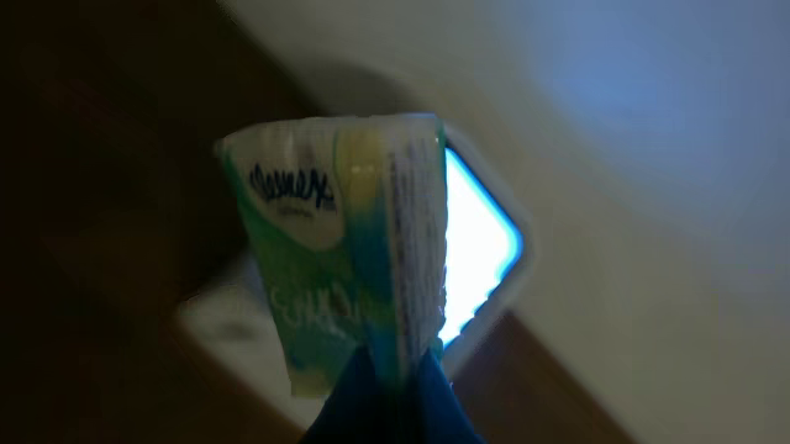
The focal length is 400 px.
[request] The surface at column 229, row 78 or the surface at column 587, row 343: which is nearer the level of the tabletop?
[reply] the surface at column 229, row 78
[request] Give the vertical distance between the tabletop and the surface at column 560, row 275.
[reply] 48 mm
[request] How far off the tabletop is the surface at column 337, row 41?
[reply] 35 mm
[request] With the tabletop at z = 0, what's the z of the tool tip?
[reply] 114 mm
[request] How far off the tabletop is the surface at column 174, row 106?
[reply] 0 mm
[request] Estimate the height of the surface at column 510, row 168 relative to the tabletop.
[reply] 68 mm
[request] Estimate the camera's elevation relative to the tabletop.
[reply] 198 mm
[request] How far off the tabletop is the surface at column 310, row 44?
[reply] 20 mm
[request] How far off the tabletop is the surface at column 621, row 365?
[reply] 38 mm
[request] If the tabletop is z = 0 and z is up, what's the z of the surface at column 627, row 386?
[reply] 29 mm
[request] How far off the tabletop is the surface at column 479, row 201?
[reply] 86 mm
